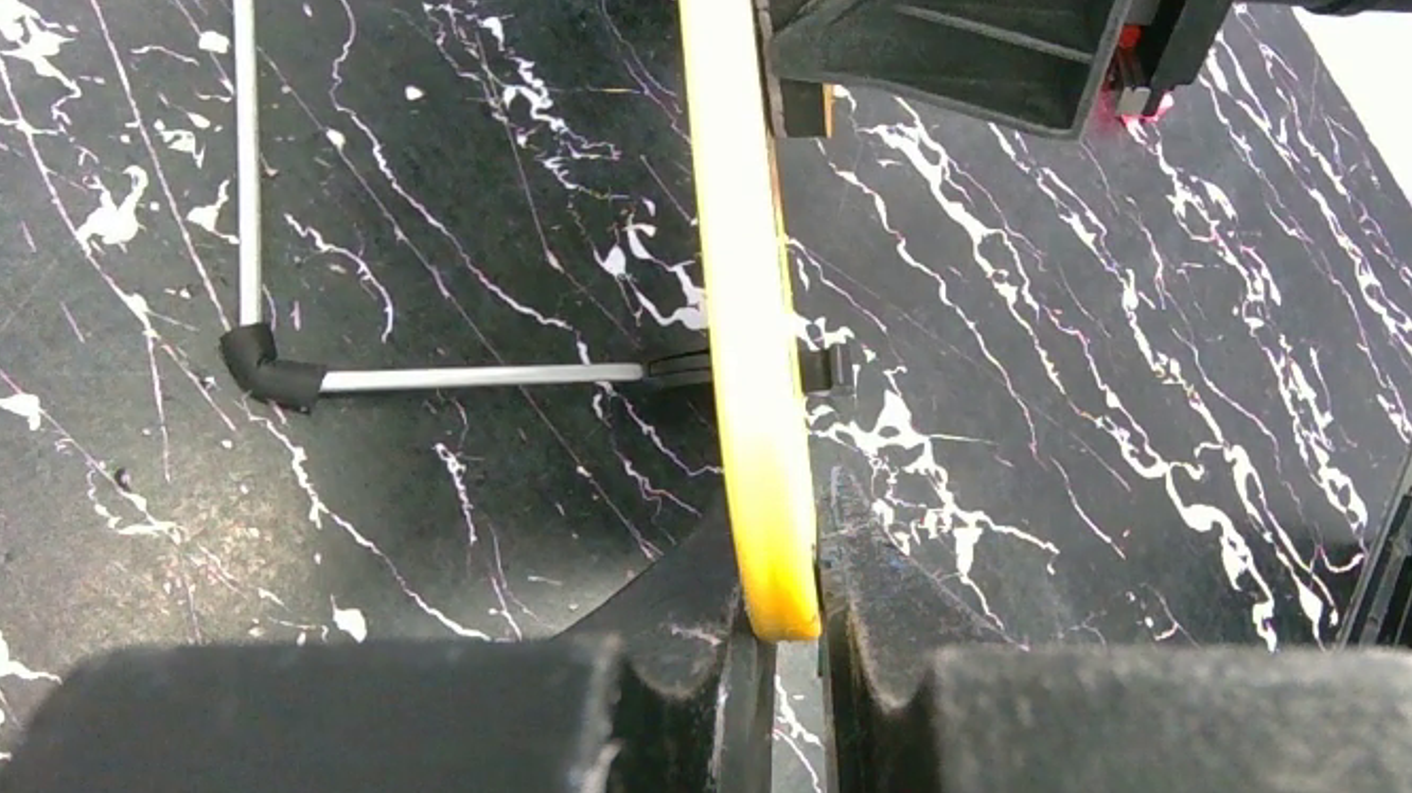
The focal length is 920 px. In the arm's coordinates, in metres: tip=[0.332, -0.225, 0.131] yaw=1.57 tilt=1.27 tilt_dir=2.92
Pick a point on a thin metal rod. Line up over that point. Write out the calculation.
Thin metal rod: pixel (393, 380)
Spot straight below the gripper: (545, 564)
Gap right in the image ≈ -0.045 m
Gap up in the image ≈ 0.043 m
Image right, in the arm's axes = (cos(yaw), sin(yaw)) = (cos(1.57), sin(1.57)) = (0.001, 1.000)
Image up, in the arm's axes = (-sin(yaw), cos(yaw)) = (-1.000, 0.001)
Move = gap right · image right + gap up · image up = -0.045 · (0.001, 1.000) + 0.043 · (-1.000, 0.001) = (-0.043, -0.045) m
Goal = tip + move = (0.332, -0.225) + (-0.043, -0.045) = (0.289, -0.270) m
Distance to move = √((-0.043)² + (-0.045)²) = 0.062 m
Lined up before moving (within 0.02 m)? 0.062 ≥ 0.02, so no
